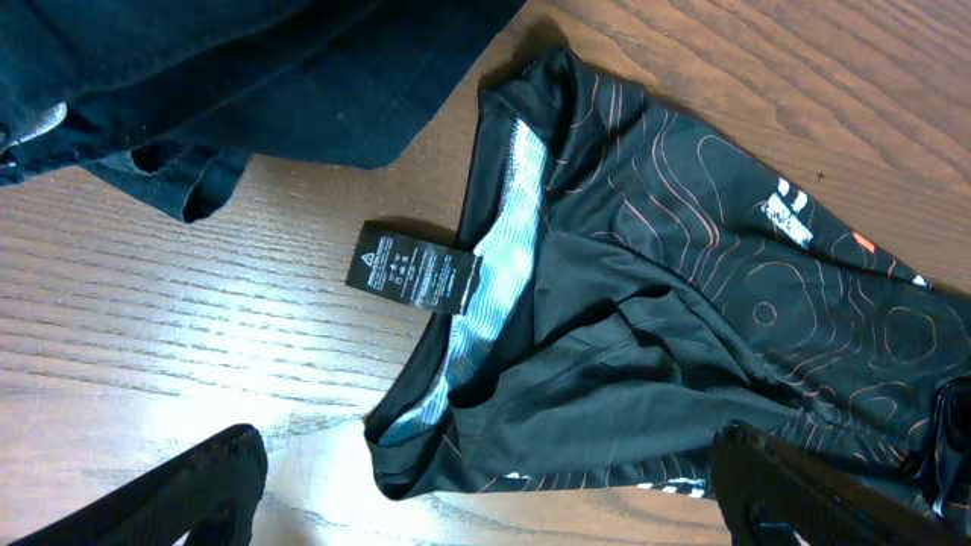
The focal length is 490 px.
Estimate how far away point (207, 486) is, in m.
0.077
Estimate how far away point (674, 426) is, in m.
0.271
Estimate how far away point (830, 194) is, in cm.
30.0
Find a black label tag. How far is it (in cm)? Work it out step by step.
Pixel: (419, 273)
Edges: (355, 252), (472, 290)
Span in the image = √((472 - 355)² + (290 - 252)²) = 123 px
True span ≈ 5.5 cm
Depth = focal length · true span / span in the image = 490 · 5.5 / 123 = 21.9 cm
